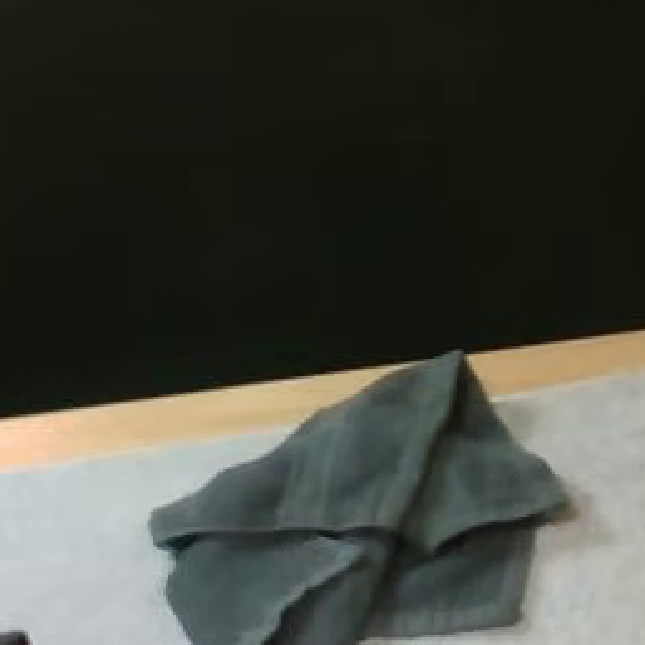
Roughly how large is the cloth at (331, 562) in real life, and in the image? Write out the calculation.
True size ≈ 19.2 cm
Edge pixels: (189, 639), (532, 456)
Size in the image = √((532 − 189)² + (639 − 456)²) = 389 px
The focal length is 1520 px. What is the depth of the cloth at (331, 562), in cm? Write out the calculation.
Distance from the camera = focal length × true size ÷ size in the image = 1520 × 19.2 ÷ 389 = 75.0 cm
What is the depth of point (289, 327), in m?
1.422
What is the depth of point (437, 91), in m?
1.300
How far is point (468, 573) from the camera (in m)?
0.706
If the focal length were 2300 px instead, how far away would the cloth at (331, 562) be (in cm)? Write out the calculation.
Distance from the camera = focal length × true size ÷ size in the image = 2300 × 19.2 ÷ 389 = 113.5 cm
